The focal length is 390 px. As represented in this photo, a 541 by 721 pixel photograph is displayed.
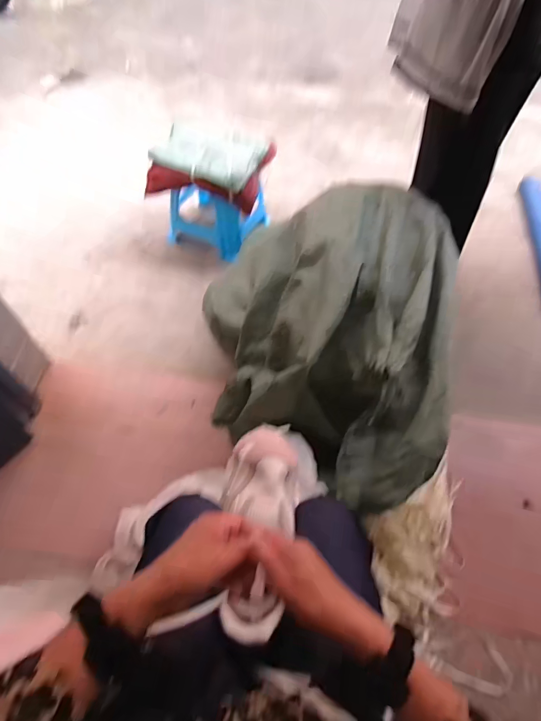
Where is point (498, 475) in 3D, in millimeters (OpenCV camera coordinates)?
(573, 289, 992)

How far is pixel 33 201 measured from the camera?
6.122 feet

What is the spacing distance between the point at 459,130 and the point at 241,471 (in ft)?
3.057

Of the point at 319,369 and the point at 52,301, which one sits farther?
the point at 52,301

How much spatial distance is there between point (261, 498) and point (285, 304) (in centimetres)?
43.7

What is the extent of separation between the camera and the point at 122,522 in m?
0.806

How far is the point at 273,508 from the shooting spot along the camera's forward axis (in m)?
0.537

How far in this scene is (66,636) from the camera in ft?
1.037

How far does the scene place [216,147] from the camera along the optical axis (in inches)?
52.09

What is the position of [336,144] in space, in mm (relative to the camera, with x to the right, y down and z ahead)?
(355, -1162, 2118)

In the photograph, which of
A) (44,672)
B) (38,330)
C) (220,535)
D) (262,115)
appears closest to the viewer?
(44,672)

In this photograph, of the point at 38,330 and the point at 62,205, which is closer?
the point at 38,330

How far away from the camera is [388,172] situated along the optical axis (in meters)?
1.878

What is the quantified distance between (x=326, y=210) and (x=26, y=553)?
100.9cm

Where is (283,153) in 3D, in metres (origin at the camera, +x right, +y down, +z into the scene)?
(0.068, -1.079, 2.055)

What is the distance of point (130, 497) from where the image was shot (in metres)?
0.999

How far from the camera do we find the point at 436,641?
2.757ft

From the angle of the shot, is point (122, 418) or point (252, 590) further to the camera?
point (122, 418)

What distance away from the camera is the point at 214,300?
0.915 m

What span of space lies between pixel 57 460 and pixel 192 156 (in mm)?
1002

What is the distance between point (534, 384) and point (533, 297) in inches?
13.92

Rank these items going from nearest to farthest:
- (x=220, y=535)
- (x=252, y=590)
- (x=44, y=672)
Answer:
(x=44, y=672), (x=220, y=535), (x=252, y=590)

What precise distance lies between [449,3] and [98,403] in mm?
1200
